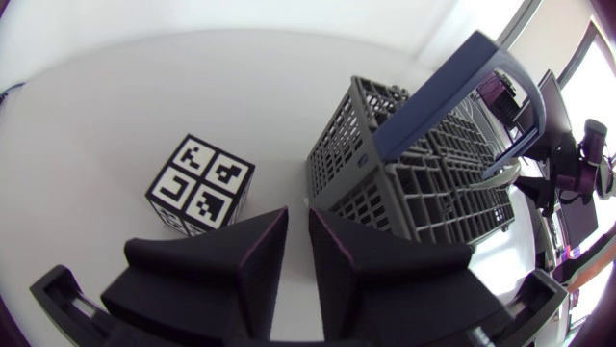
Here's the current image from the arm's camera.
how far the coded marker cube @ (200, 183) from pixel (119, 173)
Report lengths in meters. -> 0.120 meters
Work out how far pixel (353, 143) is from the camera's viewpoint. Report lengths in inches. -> 5.9 inches
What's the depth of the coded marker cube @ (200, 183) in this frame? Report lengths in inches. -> 5.4 inches
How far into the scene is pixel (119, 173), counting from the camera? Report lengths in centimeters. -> 16.6 centimeters
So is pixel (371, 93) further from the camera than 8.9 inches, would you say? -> no
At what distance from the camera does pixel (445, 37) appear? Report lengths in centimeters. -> 74.6 centimeters
